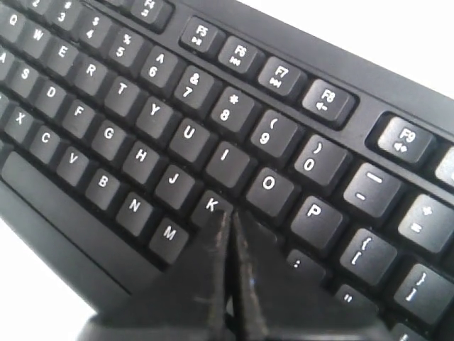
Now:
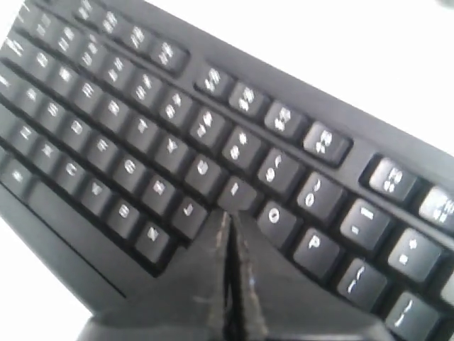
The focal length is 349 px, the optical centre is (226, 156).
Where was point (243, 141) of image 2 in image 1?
[234, 102]
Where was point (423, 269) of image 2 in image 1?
[438, 238]
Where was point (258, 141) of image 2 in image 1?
[251, 102]
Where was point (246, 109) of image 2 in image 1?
[238, 65]
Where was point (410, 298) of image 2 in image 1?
[423, 270]
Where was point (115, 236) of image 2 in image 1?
[94, 208]
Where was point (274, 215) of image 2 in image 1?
[269, 183]
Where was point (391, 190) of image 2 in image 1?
[402, 152]
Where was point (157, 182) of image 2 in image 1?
[139, 150]
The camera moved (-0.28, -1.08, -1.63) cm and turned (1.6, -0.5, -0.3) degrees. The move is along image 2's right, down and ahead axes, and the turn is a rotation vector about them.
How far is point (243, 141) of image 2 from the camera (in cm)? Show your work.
Match in image 1: (234, 102)
Lens distortion: small
With the camera's turn undone = (234, 102) rotated by (-1.6, 0.5, 0.3) degrees = (237, 112)
Disparity in y = 112 − 141 = -29 px
Pixels from centre = 112 − 156 = -44 px
Depth = (focal length × move down − pixels from centre × move ahead) ÷ disparity = (349 × (-1.08) − (-44) × (-1.63)) ÷ (-29) = (-376.92 − 71.72) ÷ (-29) = -448.64 ÷ (-29) = 15.5 cm
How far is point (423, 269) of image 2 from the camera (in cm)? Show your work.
Match in image 1: (438, 238)
Lens distortion: small
With the camera's turn undone = (438, 238) rotated by (-1.6, 0.5, 0.3) degrees = (443, 250)
Disparity in x = 443 − 423 = 20 px
Pixels from centre = 443 − 226 = 217 px
Depth = (focal length × move right − pixels from centre × move ahead) ÷ disparity = (349 × (-0.28) − 217 × (-1.63)) ÷ 20 = (-97.72 − (-353.71)) ÷ 20 = 255.99 ÷ 20 = 12.8 cm
